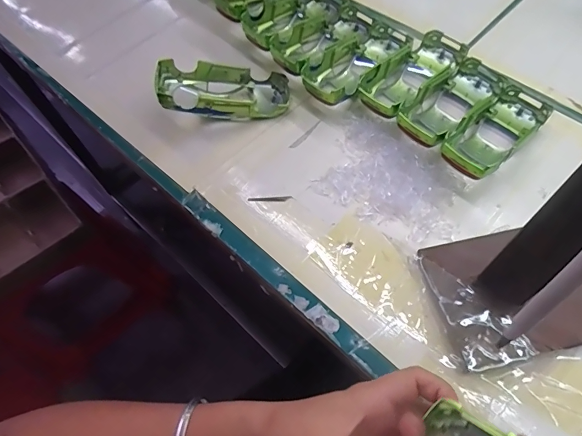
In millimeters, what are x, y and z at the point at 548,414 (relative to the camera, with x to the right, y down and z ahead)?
(179, 137, 262)

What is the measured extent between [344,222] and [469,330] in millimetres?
133

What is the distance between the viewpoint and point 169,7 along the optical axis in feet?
1.795

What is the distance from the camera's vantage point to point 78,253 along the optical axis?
29.60 inches

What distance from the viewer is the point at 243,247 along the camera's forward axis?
1.131 feet

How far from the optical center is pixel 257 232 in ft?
1.135

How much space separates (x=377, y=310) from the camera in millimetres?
309

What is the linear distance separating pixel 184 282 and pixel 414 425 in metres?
1.130

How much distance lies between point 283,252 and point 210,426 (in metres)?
0.141

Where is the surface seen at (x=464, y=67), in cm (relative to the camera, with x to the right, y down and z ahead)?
(18.6, -16.0, 41.5)

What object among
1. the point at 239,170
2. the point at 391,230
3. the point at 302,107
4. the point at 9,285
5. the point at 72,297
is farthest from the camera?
the point at 72,297

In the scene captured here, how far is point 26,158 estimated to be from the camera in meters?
0.793

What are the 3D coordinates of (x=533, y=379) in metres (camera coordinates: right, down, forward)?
(0.175, 0.116, 0.273)

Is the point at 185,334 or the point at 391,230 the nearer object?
the point at 391,230

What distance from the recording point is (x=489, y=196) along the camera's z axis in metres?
0.357

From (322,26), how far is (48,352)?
47.34 inches

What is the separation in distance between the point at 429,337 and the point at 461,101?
0.257 metres

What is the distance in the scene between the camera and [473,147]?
0.380 m

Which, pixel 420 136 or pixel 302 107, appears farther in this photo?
pixel 302 107

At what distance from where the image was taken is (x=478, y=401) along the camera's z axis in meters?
0.269

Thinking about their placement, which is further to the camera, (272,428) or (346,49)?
(346,49)

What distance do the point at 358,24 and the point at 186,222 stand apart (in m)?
0.909

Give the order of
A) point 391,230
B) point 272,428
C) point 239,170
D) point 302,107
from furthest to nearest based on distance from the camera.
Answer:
point 302,107 > point 239,170 > point 391,230 > point 272,428
